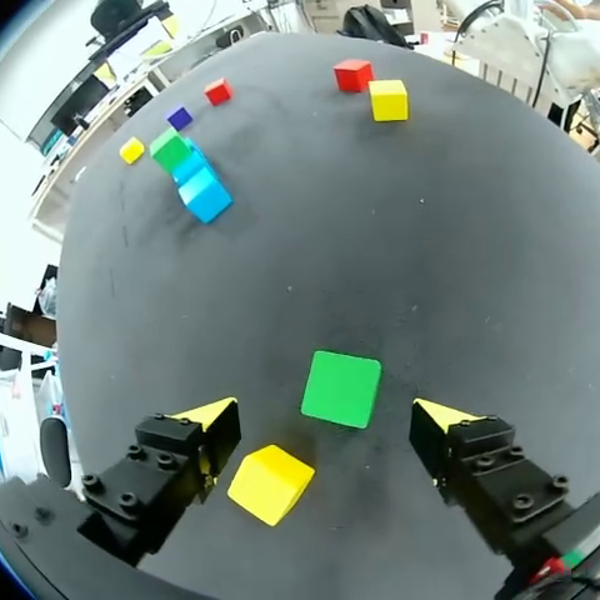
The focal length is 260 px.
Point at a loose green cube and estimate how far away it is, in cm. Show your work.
Location: (341, 388)
Edge pixels: (306, 380), (377, 397)
Size in the image = √((377 − 306)² + (397 − 380)²) = 73 px
Physical size ≈ 3.1 cm
Distance from the camera = focal length × physical size ÷ size in the image = 260 × 3.1 ÷ 73 = 11.0 cm
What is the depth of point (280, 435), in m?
0.14
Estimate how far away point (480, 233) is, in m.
0.14
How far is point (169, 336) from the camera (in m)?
0.17
